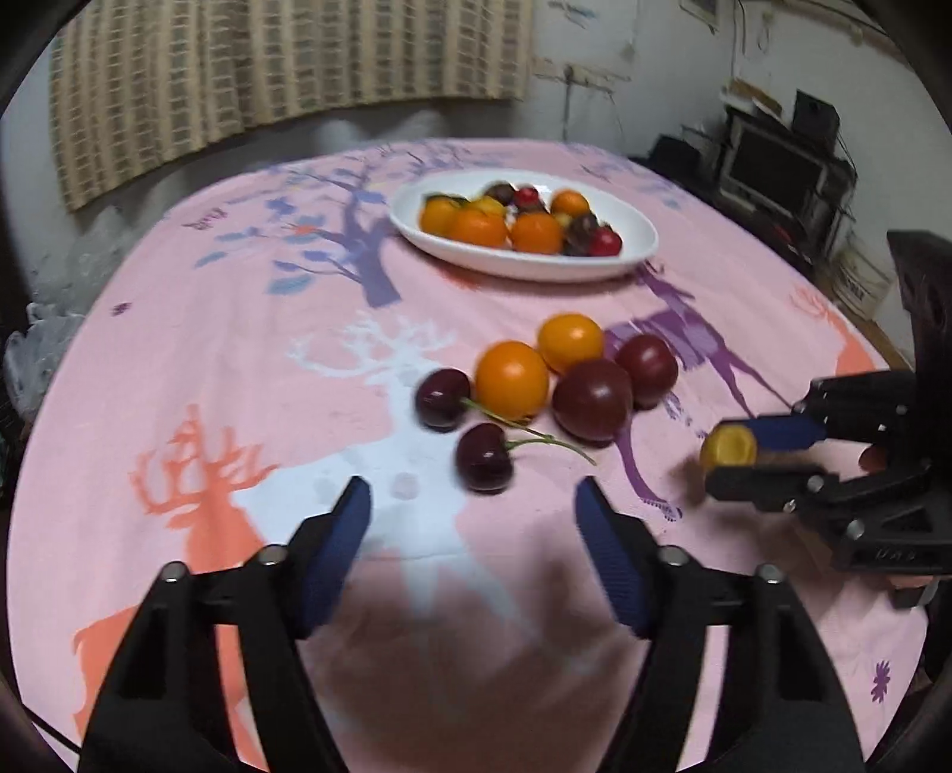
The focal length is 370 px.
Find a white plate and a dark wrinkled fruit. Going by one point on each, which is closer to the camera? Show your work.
White plate: pixel (639, 237), depth ≈ 30.6 cm
Dark wrinkled fruit: pixel (441, 393), depth ≈ 16.9 cm
Compare the depths: 16.9 < 30.6
Answer: dark wrinkled fruit
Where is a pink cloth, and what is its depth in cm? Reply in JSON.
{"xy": [249, 363], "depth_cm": 19.9}
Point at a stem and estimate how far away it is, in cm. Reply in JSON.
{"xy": [550, 441], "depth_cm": 17.2}
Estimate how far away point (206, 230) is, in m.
0.34
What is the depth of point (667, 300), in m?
0.27
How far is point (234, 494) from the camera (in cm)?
14.3
